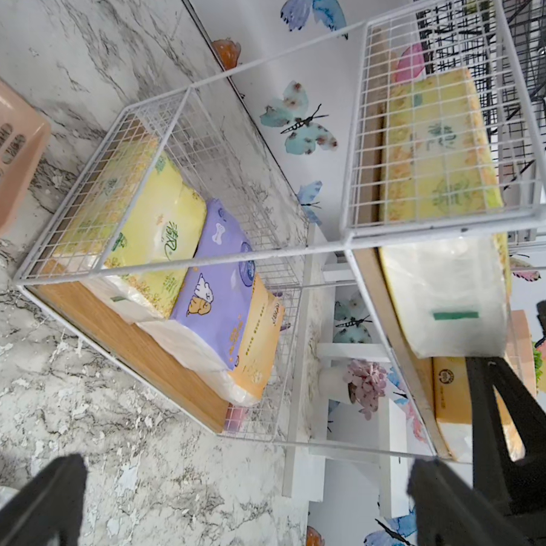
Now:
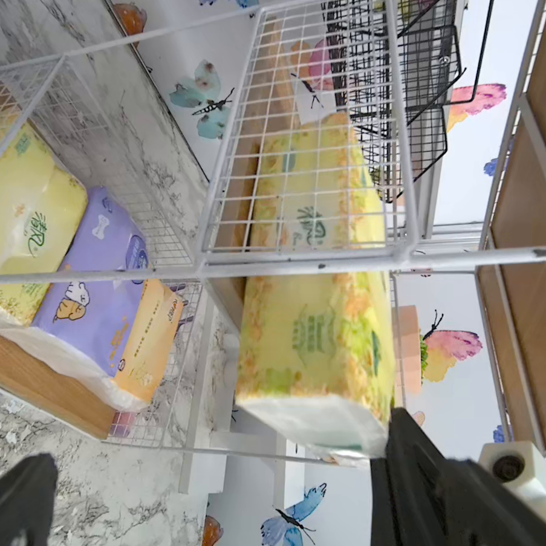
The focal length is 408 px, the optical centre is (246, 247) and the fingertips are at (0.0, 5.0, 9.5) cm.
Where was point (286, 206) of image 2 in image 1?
[419, 185]
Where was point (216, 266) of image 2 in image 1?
[363, 238]
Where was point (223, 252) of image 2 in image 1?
[366, 227]
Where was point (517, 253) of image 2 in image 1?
out of view
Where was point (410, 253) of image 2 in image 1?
out of view
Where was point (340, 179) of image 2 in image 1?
[468, 159]
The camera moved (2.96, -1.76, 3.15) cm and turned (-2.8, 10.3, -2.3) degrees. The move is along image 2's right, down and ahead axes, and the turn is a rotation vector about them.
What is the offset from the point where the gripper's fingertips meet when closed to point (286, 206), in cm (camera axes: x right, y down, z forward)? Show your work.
Same point in image 1: (419, 185)
Lens distortion: small
With the camera's turn undone = (419, 185) rotated by (2.8, -10.3, 2.3) degrees = (341, 174)
Parallax in x = 341 - 286 = 55 px
Pixels from centre = 341 - 246 = 95 px
Depth = (focal length * move right - pixels from centre * move ahead) / parallax = (408 * 2.96 - 95 * 3.15) / 55 = (1207.68 - 299.25) / 55 = 908.43 / 55 = 16.5 cm
Right of the camera ~ 1.6 cm
Down from the camera ~ -1.5 cm
Offset = (right, down, depth) - fingertips = (1.6, -1.5, 16.5) - (0.0, 5.0, 9.5) = (1.6, -6.5, 7.0) cm
Between the fingers? no
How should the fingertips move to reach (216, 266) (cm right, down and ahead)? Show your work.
Same point in image 1: (363, 238)
Lens distortion: small
With the camera's turn undone = (363, 238) rotated by (2.8, -10.3, 2.3) degrees = (288, 222)
Parallax in x = 288 - 216 = 72 px
Pixels from centre = 288 - 246 = 42 px
Depth = (focal length * move right - pixels from centre * move ahead) / parallax = (408 * 2.96 - 42 * 3.15) / 72 = (1207.68 - 132.3) / 72 = 1075.38 / 72 = 14.9 cm
Right of the camera = (x - centre x) * depth / focal length = (216 - 246) * 14.9 / 408 = -1.1 cm
Down from the camera = (y - centre y) * depth / focal length = (266 - 247) * 14.9 / 408 = 0.7 cm
Offset = (right, down, depth) - fingertips = (-1.1, 0.7, 14.9) - (0.0, 5.0, 9.5) = (-1.1, -4.3, 5.4) cm
Between the fingers? no
